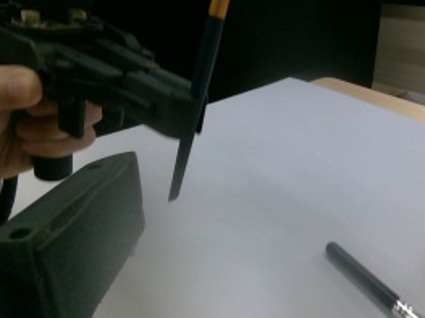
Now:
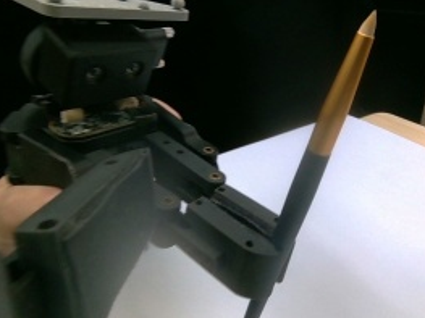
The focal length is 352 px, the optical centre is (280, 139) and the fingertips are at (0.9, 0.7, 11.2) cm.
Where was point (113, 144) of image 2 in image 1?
[67, 42]
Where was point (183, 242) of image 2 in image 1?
[124, 101]
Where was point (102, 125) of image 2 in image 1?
[56, 24]
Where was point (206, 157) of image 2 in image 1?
[145, 56]
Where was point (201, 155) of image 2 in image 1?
[140, 54]
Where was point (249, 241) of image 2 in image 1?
[172, 92]
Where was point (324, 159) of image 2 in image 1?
[220, 21]
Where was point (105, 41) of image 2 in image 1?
out of view
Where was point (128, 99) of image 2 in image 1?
[78, 10]
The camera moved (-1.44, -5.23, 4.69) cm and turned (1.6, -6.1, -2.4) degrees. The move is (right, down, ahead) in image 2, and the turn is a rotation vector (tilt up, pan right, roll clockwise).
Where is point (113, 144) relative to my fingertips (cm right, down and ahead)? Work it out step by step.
Same point in image 1: (67, 42)
Lens distortion: small
Without the rotation = (67, 42) rotated by (-1.6, 6.1, 2.4) degrees = (120, 50)
Shift in y = 50 - 144 = -94 px
Pixels from centre = 50 - 139 = -89 px
Depth = (focal length × move down - pixels from centre × move ahead) / shift = (352 × (-5.23) - (-89) × 4.69) / (-94) = (-1840.96 - (-417.41)) / (-94) = -1423.55 / (-94) = 15.1 cm
Right of the camera = (x - centre x) × depth / focal length = (113 - 280) × 15.1 / 352 = -7.2 cm
Down from the camera = (y - centre y) × depth / focal length = (144 - 139) × 15.1 / 352 = 0.2 cm
Offset = (right, down, depth) - fingertips = (-7.2, 0.2, 15.1) - (0.9, 0.7, 11.2) = (-8.1, -0.5, 3.9) cm
Is that point where the fingertips would close? no
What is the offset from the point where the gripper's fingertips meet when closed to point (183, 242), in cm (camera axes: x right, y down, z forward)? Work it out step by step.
Same point in image 1: (124, 101)
Lens distortion: small
Without the rotation = (124, 101) rotated by (-1.6, 6.1, 2.4) degrees = (169, 107)
Shift in y = 107 - 242 = -135 px
Pixels from centre = 107 - 139 = -32 px
Depth = (focal length × move down - pixels from centre × move ahead) / shift = (352 × (-5.23) - (-32) × 4.69) / (-135) = (-1840.96 - (-150.08)) / (-135) = -1690.88 / (-135) = 12.5 cm
Right of the camera = (x - centre x) × depth / focal length = (183 - 280) × 12.5 / 352 = -3.4 cm
Down from the camera = (y - centre y) × depth / focal length = (242 - 139) × 12.5 / 352 = 3.7 cm
Offset = (right, down, depth) - fingertips = (-3.4, 3.7, 12.5) - (0.9, 0.7, 11.2) = (-4.3, 3.0, 1.3) cm
Is that point where the fingertips would close? no
